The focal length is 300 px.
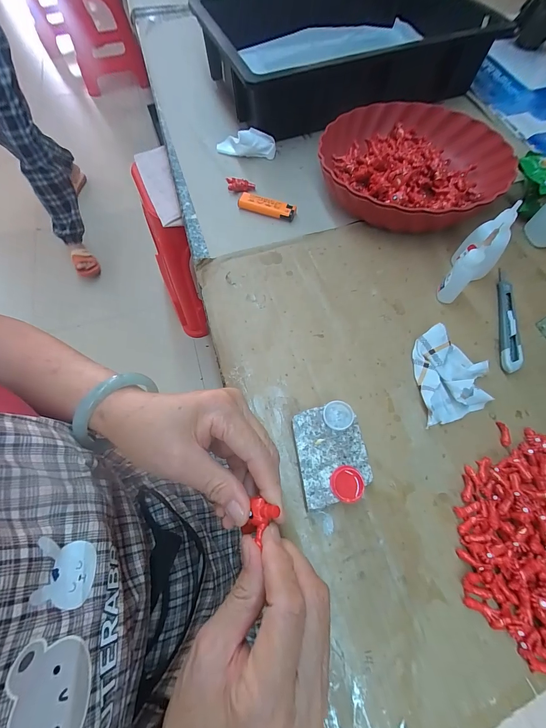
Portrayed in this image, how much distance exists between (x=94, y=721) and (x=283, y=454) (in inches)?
7.43

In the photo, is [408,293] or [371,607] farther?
[408,293]

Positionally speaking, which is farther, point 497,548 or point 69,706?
point 497,548

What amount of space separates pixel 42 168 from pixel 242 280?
50.18 inches

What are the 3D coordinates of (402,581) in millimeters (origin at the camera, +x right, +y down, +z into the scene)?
(104, 174, 240)

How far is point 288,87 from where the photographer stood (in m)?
0.489

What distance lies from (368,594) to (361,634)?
0.027 metres

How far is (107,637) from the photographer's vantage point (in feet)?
0.561

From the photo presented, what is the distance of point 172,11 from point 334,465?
1098 mm

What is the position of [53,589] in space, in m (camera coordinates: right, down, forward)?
(-0.113, 0.116, 0.154)

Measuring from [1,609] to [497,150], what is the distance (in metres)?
0.650

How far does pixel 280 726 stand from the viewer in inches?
4.78

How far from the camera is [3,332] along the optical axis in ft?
0.871

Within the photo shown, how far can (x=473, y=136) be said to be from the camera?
0.440 m

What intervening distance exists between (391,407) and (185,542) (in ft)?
0.841

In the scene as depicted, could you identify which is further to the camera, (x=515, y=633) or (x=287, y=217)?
(x=287, y=217)

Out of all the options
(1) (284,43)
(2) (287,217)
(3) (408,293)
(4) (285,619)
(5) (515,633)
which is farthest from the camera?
(1) (284,43)

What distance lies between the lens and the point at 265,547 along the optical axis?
16.9 cm

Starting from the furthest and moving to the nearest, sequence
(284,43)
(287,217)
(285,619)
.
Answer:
(284,43) > (287,217) > (285,619)

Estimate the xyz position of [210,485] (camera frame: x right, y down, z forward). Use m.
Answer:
(-0.038, 0.075, 0.186)

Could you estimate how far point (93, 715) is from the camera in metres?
0.150

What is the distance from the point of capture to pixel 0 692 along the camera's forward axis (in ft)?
0.404

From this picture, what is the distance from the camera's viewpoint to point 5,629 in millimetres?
128
